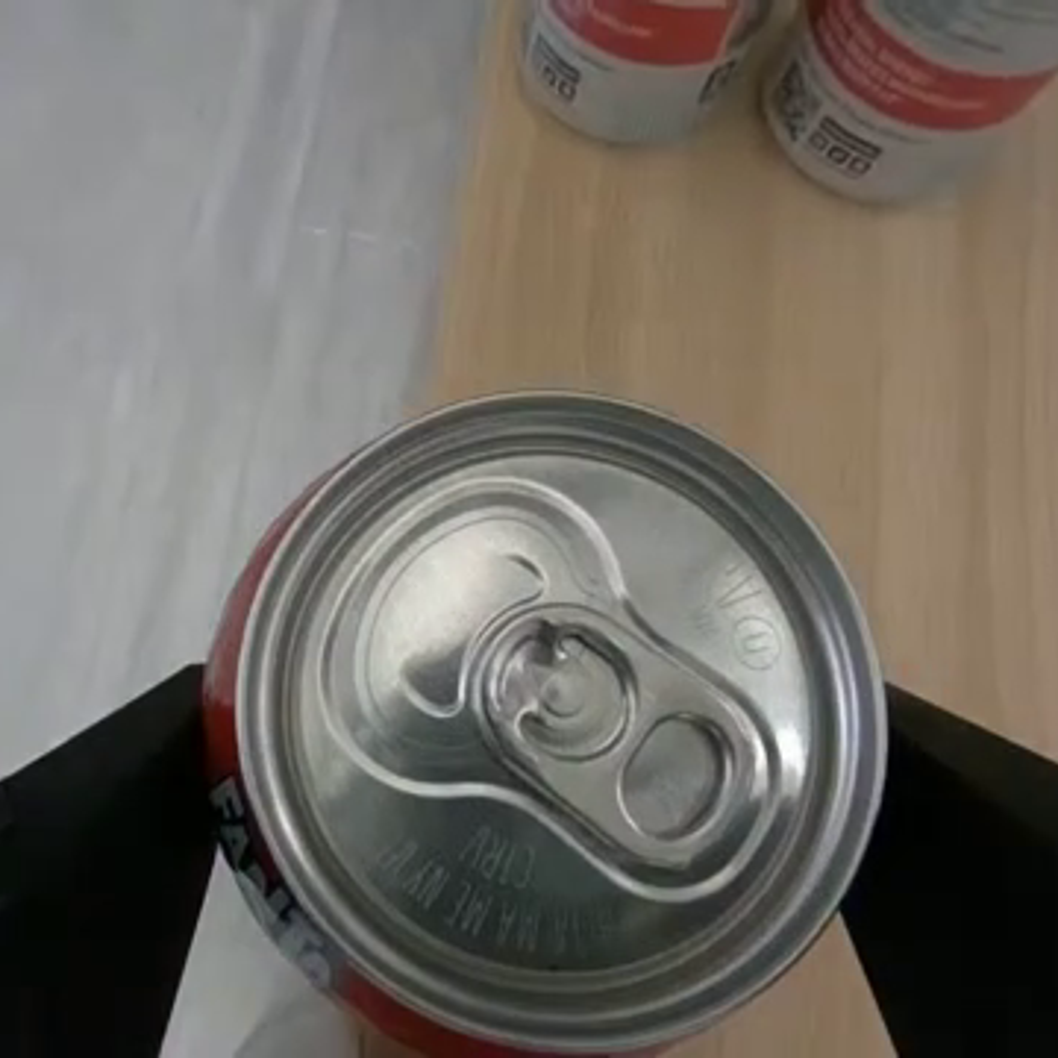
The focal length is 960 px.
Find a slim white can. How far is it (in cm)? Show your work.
Pixel: (627, 60)
Endpoints: (521, 72), (733, 72)
Size in the image = 733 - 521 = 212 px
Physical size ≈ 5.1 cm
Distance = focal length · physical size / size in the image = 960 · 5.1 / 212 = 23.1 cm
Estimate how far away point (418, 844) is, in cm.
7.7
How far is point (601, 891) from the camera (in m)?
0.076
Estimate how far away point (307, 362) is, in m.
0.272
